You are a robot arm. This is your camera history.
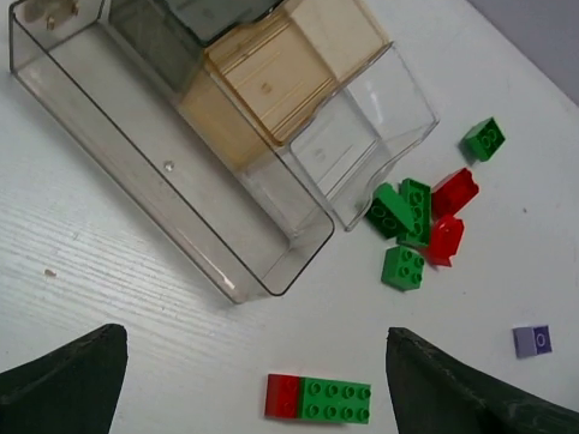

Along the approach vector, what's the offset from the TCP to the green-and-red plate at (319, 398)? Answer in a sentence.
The green-and-red plate at (319, 398) lies ahead of the gripper tips, along the gripper axis, by 0.076 m.
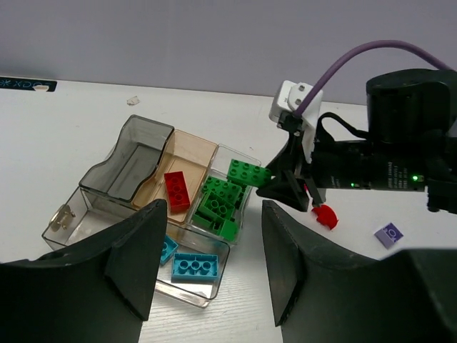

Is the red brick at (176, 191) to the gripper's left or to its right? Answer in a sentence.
To bring the tool in line with the red brick at (176, 191), nudge it left.
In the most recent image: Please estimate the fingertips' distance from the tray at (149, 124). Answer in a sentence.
The separation between the fingertips and the tray at (149, 124) measures 0.374 m.
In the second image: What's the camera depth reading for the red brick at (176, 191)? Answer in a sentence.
The red brick at (176, 191) lies at roughly 0.464 m from the camera.
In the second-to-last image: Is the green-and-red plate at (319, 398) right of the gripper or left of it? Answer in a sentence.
To bring the tool in line with the green-and-red plate at (319, 398), nudge it right.
